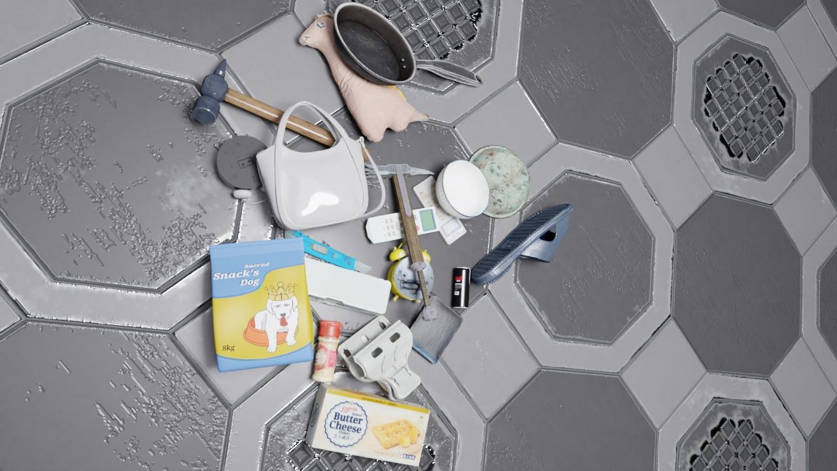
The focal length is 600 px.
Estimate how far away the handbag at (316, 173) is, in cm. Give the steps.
Edges: (257, 166), (377, 166)
Actual size across the view ≈ 21.3 cm
Apparent size = 377 - 257 = 120 px
Depth = focal length * actual size / apparent size = 600 * 21.3 / 120 = 106.5 cm
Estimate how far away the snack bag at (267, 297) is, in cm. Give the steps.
Edges: (261, 240), (261, 367)
Actual size across the view ≈ 21.1 cm
Apparent size = 367 - 240 = 127 px
Depth = focal length * actual size / apparent size = 600 * 21.1 / 127 = 99.7 cm
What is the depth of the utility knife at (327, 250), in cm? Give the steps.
Edges: (283, 231), (368, 272)
Actual size across the view ≈ 17.4 cm
Apparent size = sqrt((368 - 283)^2 + (272 - 231)^2) = 94 px
Depth = focal length * actual size / apparent size = 600 * 17.4 / 94 = 111.1 cm
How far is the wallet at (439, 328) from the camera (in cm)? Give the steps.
Edges: (447, 305), (416, 351)
Actual size across the view ≈ 10.9 cm
Apparent size = sqrt((447 - 416)^2 + (351 - 305)^2) = 55 px
Depth = focal length * actual size / apparent size = 600 * 10.9 / 55 = 118.9 cm
